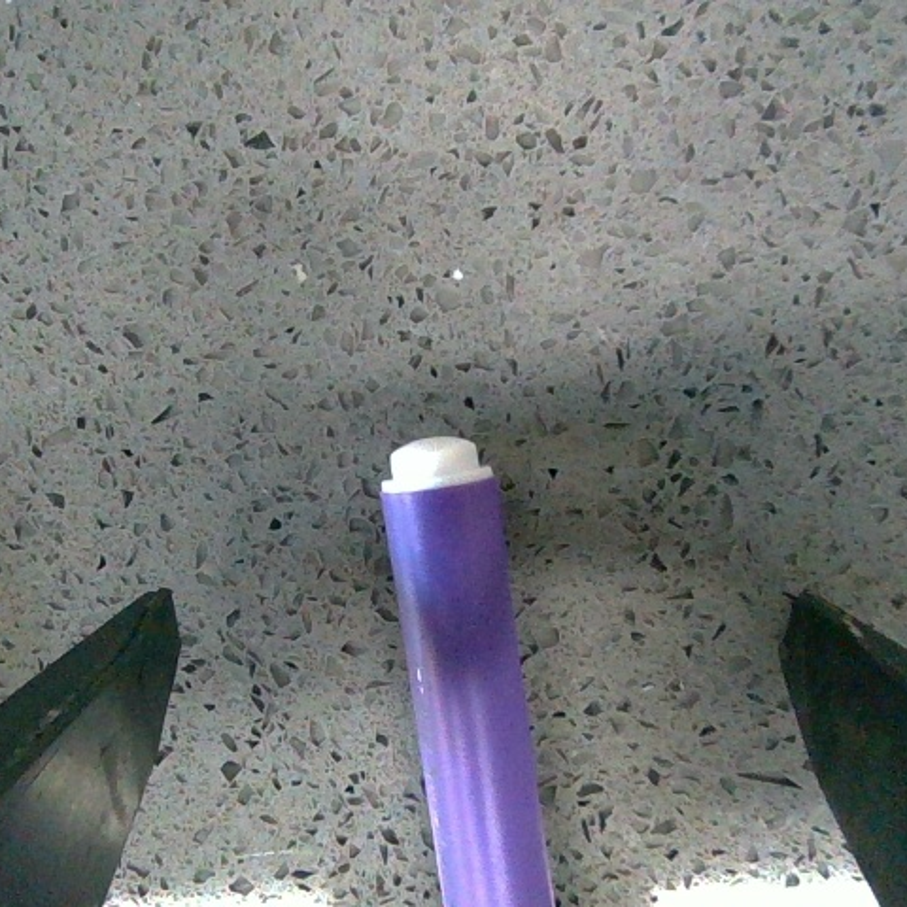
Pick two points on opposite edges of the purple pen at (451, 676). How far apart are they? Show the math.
Actual size: about 1.5 cm
Endpoints: (411, 682), (520, 668)
Apparent size = sqrt((520 - 411)^2 + (682 - 668)^2) = 110 px
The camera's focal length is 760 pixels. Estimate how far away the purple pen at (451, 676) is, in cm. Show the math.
Depth = focal length * actual size / apparent size = 760 * 1.5 / 110 = 10.4 cm
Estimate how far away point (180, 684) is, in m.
0.112
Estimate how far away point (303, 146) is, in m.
0.108
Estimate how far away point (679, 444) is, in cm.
10.3
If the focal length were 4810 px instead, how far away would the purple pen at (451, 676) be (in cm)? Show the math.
Depth = focal length * actual size / apparent size = 4810 * 1.5 / 110 = 65.6 cm
